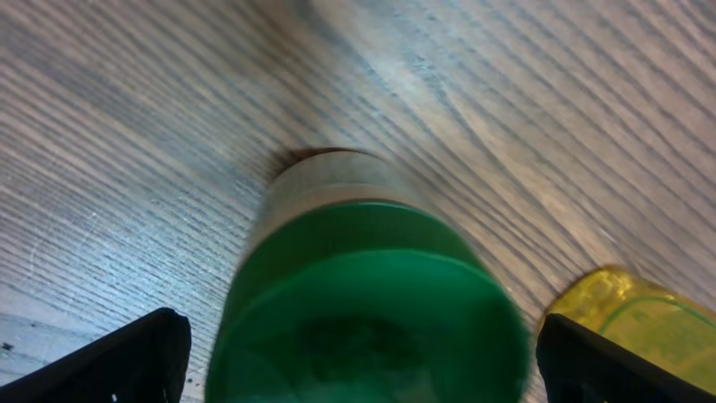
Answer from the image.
Would you say the yellow bottle @ (647, 318) is left or right of the gripper? Tell me briefly.
Answer: Right, as far as I can tell.
From the fingertips, how far forward (along the gripper axis) is the yellow bottle @ (647, 318)? Tell me briefly.
Answer: It's 4.0 cm.
